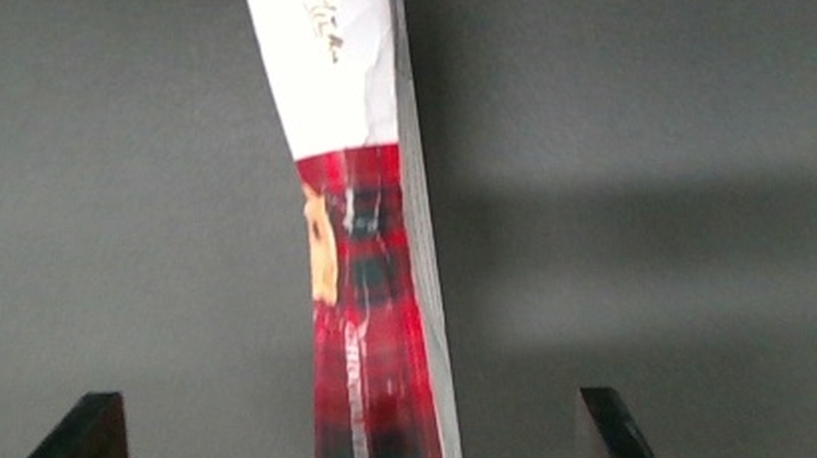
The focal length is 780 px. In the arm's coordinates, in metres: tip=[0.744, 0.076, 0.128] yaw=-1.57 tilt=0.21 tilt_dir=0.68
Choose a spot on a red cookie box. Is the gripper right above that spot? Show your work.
Red cookie box: at (349, 255)
Where the gripper would land: (370, 352)
Gap right in the picture ≈ -0.005 m
Gap up in the picture ≈ 0.024 m
Picture right, in the arm's axes = (cos(yaw), sin(yaw)) = (cos(-1.57), sin(-1.57)) = (0.001, -1.000)
Picture up, in the arm's axes = (-sin(yaw), cos(yaw)) = (1.000, 0.001)
Move = gap right × picture right + gap up × picture up = -0.005 × (0.001, -1.000) + 0.024 × (1.000, 0.001) = (0.024, 0.005) m
New position = tip + move = (0.744, 0.076) + (0.024, 0.005) = (0.768, 0.081) m
Distance to move = √(0.024² + 0.005²) = 0.025 m
Lined up (within 0.02 m)? 0.025 ≥ 0.02, so no
